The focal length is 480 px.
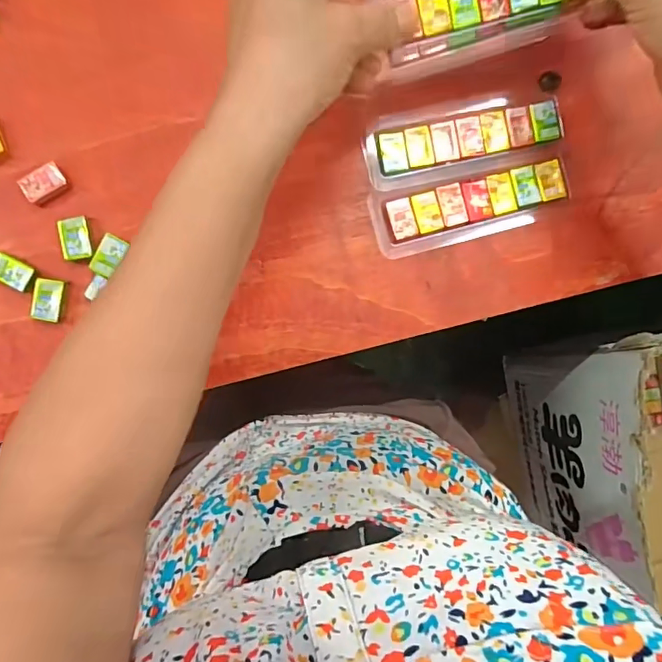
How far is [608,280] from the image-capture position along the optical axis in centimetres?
32.2

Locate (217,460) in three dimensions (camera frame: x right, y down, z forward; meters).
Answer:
(-0.090, 0.105, 0.386)

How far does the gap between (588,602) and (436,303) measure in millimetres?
191

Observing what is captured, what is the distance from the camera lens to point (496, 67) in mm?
326

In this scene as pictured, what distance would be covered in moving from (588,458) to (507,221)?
269 mm

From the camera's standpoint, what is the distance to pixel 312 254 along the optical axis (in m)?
0.324

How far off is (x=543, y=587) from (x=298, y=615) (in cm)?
11.1

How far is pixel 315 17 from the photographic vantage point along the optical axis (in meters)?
0.221

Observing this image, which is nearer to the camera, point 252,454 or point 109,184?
point 109,184

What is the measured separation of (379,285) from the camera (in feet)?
1.058

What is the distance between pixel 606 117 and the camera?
32.1cm

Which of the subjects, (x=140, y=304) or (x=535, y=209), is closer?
(x=140, y=304)

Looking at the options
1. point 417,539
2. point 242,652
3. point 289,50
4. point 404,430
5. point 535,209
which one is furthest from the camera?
point 404,430

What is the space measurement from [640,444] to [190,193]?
1.232 ft

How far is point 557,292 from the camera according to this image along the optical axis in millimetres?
318

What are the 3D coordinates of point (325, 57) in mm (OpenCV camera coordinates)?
(-2, -122, 224)

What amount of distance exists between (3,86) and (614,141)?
40.4 cm

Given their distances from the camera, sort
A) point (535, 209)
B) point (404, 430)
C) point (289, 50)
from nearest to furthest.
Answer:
point (289, 50)
point (535, 209)
point (404, 430)

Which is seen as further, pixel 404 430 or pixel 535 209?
pixel 404 430

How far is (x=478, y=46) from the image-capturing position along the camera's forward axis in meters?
0.289

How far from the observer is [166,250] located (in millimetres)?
218

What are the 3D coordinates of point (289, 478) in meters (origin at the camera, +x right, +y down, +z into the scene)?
(-0.028, 0.103, 0.329)

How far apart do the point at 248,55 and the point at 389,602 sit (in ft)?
0.805
